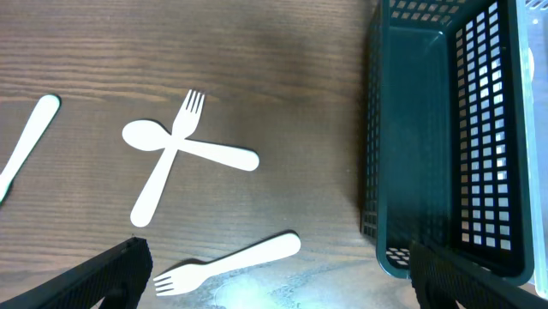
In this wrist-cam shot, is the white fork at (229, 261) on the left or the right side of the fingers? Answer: Left, judging by the image.
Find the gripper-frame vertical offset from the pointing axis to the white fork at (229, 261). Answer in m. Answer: The up/down move of the end effector in its own frame that lines it up with the white fork at (229, 261) is 0.161 m down.
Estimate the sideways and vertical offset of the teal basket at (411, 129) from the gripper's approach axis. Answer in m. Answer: The sideways and vertical offset from the gripper's axis to the teal basket at (411, 129) is 0.161 m to the right and 0.044 m down.
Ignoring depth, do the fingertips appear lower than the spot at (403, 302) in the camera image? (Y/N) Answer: N.
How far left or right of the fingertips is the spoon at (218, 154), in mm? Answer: Estimate: 65 mm to the left.
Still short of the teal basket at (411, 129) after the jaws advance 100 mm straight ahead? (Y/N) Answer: Y
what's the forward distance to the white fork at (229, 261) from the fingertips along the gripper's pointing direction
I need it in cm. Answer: The white fork at (229, 261) is 14.7 cm ahead.
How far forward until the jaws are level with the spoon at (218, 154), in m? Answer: 0.214 m more.
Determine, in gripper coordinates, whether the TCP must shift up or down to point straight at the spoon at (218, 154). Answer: In gripper coordinates, the vertical direction toward the spoon at (218, 154) is down.
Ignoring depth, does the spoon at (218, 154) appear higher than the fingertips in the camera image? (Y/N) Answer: Y.
